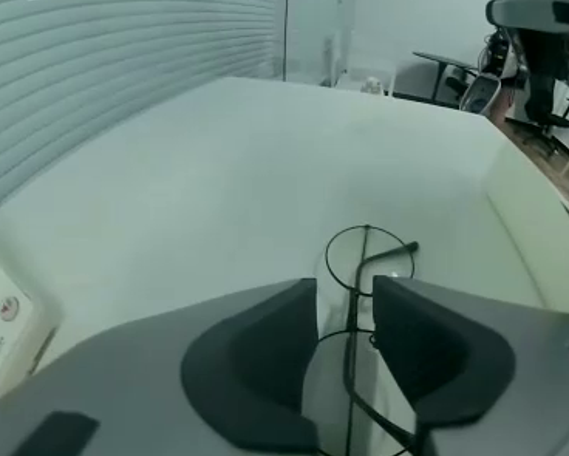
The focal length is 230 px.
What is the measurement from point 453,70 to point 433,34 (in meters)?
0.56

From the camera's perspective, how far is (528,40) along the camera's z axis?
0.09 meters

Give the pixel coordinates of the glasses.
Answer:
[368,263]

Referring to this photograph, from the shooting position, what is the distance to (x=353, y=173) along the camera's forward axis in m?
0.20

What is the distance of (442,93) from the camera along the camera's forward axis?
2237mm

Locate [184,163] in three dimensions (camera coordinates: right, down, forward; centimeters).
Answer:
(-9.9, -5.9, 22.2)

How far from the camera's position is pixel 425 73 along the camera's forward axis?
86.48 inches

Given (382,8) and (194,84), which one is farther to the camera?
(382,8)

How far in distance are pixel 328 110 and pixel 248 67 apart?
44.3cm

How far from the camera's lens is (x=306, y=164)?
215mm

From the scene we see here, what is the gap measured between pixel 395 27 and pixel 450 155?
310.9 centimetres

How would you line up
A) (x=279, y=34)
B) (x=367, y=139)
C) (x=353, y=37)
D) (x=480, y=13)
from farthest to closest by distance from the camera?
1. (x=480, y=13)
2. (x=353, y=37)
3. (x=279, y=34)
4. (x=367, y=139)

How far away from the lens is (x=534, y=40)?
0.09 metres

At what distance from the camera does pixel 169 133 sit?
10.47 inches

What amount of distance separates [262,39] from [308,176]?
673mm

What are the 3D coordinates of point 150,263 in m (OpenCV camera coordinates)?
(-0.084, 0.024, 0.147)

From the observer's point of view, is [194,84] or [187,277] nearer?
[187,277]

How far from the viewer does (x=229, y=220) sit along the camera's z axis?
17.1cm
